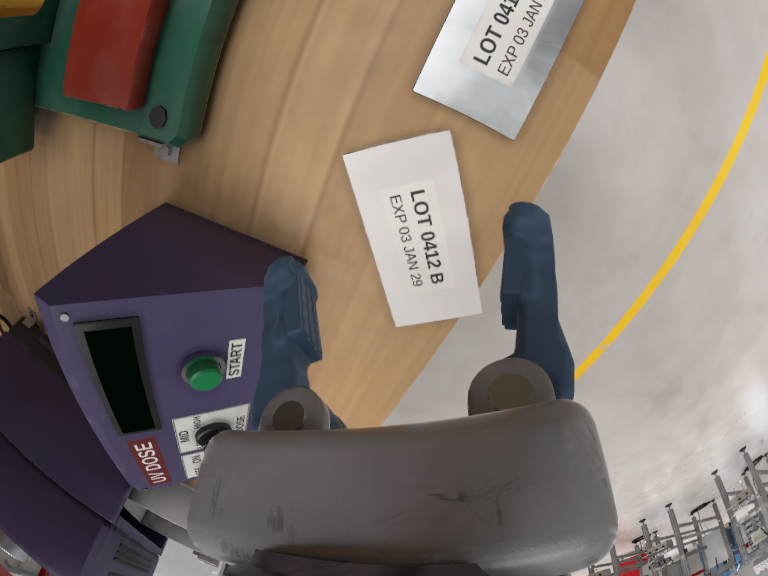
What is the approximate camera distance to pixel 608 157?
0.912 metres

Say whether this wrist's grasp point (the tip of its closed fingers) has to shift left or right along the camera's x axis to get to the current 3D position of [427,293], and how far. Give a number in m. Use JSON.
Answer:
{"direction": "right", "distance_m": 0.021}

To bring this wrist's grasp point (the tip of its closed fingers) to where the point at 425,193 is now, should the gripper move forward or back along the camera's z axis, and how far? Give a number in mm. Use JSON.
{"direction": "forward", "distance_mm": 57}

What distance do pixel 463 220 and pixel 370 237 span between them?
55mm

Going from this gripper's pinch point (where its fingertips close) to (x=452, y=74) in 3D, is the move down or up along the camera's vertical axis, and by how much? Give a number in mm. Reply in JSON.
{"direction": "up", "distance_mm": 94}

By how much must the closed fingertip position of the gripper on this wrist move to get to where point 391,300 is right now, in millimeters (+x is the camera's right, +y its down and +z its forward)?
(-2, 22, 97)

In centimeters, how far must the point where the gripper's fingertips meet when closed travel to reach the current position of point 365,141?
8.3

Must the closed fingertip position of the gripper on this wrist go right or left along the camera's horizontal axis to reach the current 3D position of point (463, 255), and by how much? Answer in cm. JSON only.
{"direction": "right", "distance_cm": 4.1}

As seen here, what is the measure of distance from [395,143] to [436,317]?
11.5 cm

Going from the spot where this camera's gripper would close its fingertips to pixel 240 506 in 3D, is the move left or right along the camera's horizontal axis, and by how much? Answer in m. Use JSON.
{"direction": "left", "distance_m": 0.031}

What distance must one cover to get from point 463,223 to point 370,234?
0.055m

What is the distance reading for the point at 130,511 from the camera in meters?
0.343

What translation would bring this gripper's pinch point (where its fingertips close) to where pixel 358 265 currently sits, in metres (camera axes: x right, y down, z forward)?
(-0.023, -0.001, 0.089)

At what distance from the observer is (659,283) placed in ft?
3.697

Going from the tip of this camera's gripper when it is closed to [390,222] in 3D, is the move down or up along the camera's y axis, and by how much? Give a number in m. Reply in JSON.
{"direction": "up", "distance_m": 0.024}

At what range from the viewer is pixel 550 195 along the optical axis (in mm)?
1020

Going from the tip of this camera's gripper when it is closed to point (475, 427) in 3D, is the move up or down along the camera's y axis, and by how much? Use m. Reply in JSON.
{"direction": "down", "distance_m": 0.034}

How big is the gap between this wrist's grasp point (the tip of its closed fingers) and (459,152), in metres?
0.082

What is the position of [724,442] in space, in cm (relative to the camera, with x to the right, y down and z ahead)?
(341.5, 154.9, 184.6)

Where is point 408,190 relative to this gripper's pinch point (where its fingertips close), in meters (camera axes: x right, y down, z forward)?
(0.007, -0.040, 0.057)
